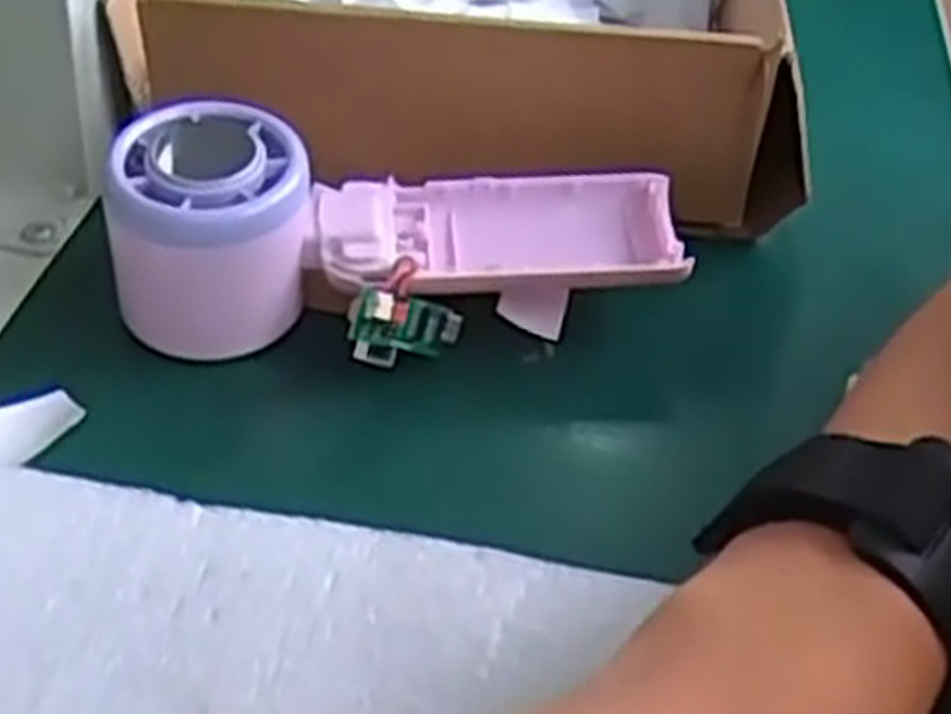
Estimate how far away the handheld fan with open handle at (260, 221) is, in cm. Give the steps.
Opposite edges: (104, 225), (680, 241)
Physical size ≈ 16.5 cm
Apparent size = √((680 − 104)² + (241 − 225)²) = 576 px
Focal length ≈ 1350 px
Depth = focal length × physical size / apparent size = 1350 × 16.5 / 576 = 38.7 cm
